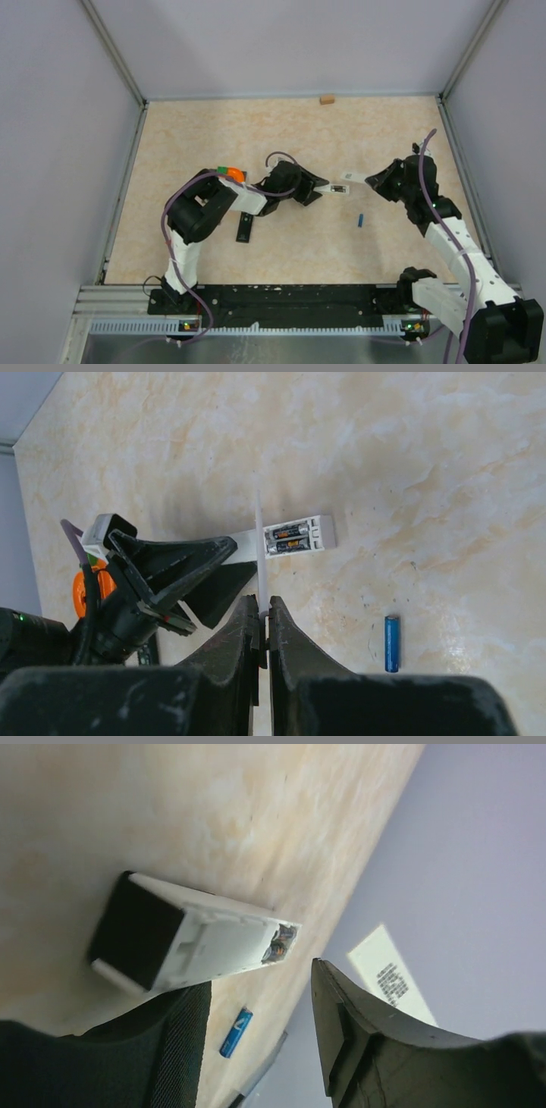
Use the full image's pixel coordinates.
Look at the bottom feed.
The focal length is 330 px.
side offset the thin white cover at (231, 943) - 0.5 inches left
